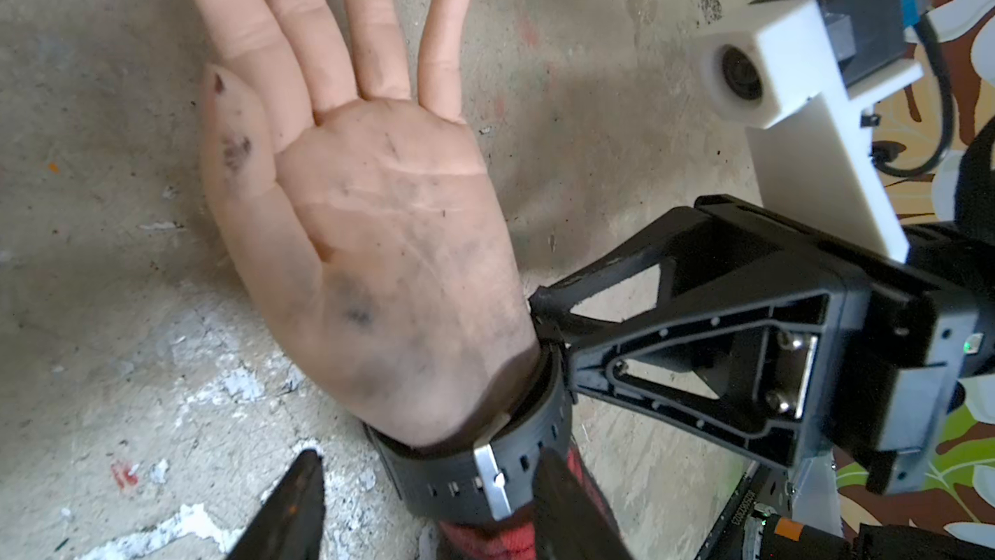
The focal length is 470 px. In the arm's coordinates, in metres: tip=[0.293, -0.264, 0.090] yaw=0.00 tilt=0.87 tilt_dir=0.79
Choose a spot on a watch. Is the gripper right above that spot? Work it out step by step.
Watch: at (473, 485)
Spot straight below the gripper: (281, 395)
Gap right in the picture ~ 0.036 m
Gap up in the picture ~ -0.020 m
Picture right, in the arm's axes = (cos(yaw), sin(yaw)) = (cos(0.00), sin(0.00)) = (1.000, 0.000)
Picture up, in the arm's axes = (-sin(yaw), cos(yaw)) = (0.000, 1.000)
Move = gap right * picture right + gap up * picture up = 0.036 * (1.000, 0.000) + (-0.020) * (0.000, 1.000) = (0.036, -0.020) m
Target = tip + move = (0.293, -0.264) + (0.036, -0.020) = (0.329, -0.284) m
Distance to move = sqrt(0.036**2 + (-0.020)**2) = 0.041 m
Lined up (within 0.02 m)? 0.041 >= 0.02, so no
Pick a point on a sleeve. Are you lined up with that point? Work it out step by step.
Sleeve: at (491, 555)
Spot straight below the gripper: (281, 395)
Gap right in the picture ~ 0.051 m
Gap up in the picture ~ -0.046 m
Picture right, in the arm's axes = (cos(yaw), sin(yaw)) = (cos(0.00), sin(0.00)) = (1.000, 0.000)
Picture up, in the arm's axes = (-sin(yaw), cos(yaw)) = (0.000, 1.000)
Move = gap right * picture right + gap up * picture up = 0.051 * (1.000, 0.000) + (-0.046) * (0.000, 1.000) = (0.051, -0.046) m
Target = tip + move = (0.293, -0.264) + (0.051, -0.046) = (0.344, -0.310) m
Distance to move = sqrt(0.051**2 + (-0.046)**2) = 0.069 m
Lined up (within 0.02 m)? 0.069 >= 0.02, so no
